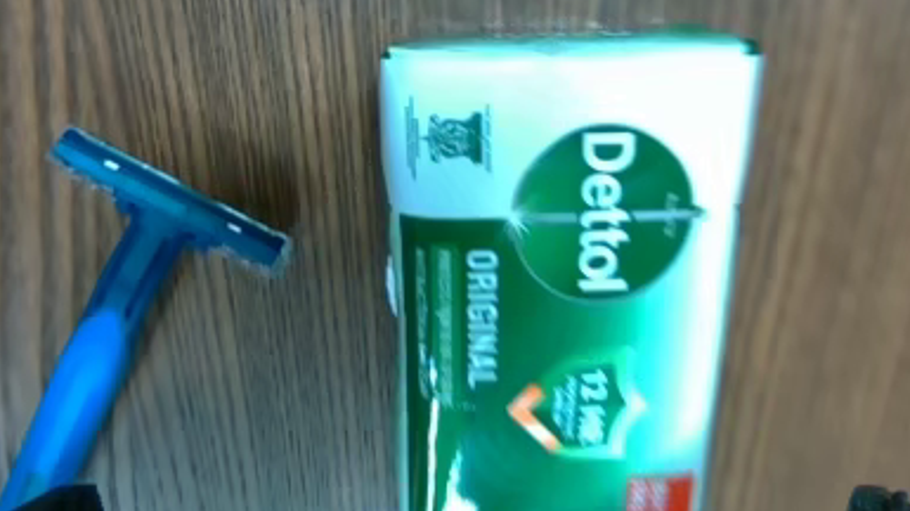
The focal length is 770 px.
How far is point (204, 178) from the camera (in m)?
0.142
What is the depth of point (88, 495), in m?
0.092
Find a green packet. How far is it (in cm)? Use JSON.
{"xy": [566, 143], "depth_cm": 11.4}
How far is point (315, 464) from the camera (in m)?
0.163
